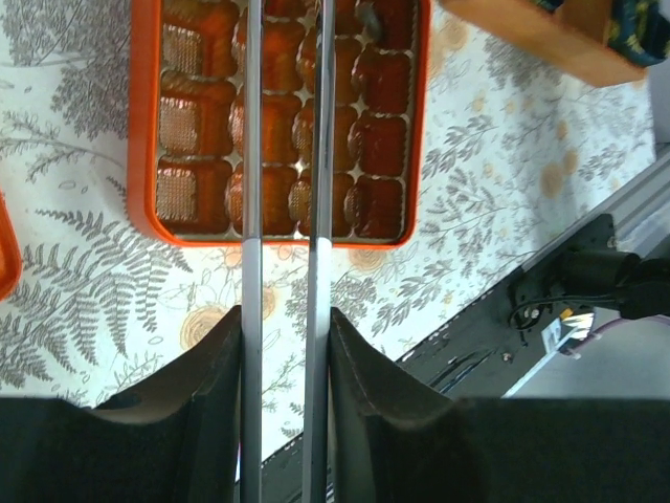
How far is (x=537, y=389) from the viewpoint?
0.540 meters

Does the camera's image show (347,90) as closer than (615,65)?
Yes

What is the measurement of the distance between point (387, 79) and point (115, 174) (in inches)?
7.62

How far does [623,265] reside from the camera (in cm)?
48.0

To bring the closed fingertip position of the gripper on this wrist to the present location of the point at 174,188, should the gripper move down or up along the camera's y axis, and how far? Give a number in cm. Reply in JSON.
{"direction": "up", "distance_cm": 5.9}

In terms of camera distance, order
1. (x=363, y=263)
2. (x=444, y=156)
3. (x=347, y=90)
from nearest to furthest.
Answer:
(x=347, y=90), (x=363, y=263), (x=444, y=156)

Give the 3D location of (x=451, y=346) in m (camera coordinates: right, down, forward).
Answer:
(0.112, 0.092, 0.448)

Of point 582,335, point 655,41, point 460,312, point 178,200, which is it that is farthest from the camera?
point 582,335

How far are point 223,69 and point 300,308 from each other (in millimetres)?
177

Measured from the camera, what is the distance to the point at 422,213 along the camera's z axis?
409 mm

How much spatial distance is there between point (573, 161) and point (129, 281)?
0.495m

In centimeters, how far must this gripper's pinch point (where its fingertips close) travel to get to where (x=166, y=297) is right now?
16.6

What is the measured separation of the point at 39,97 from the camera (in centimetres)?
23.3

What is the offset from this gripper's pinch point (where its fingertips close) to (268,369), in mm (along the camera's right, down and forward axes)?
(-34, 68, 185)

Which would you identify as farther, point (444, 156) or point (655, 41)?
point (655, 41)

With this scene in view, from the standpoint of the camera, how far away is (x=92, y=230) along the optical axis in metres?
0.255

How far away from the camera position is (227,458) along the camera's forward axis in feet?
0.294

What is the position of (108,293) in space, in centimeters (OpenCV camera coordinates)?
(-13.9, 2.6, 26.3)

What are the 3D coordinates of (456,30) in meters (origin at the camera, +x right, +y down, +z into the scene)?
(0.107, -0.196, 0.412)

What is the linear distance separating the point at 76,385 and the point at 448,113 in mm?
365

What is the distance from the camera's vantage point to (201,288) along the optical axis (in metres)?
0.297

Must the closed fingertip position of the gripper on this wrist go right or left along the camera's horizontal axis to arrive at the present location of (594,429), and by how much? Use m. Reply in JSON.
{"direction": "right", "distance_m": 0.035}

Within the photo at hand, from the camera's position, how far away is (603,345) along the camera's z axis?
615 millimetres

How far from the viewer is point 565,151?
20.74 inches

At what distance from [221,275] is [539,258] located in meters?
0.371

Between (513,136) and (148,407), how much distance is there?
476mm
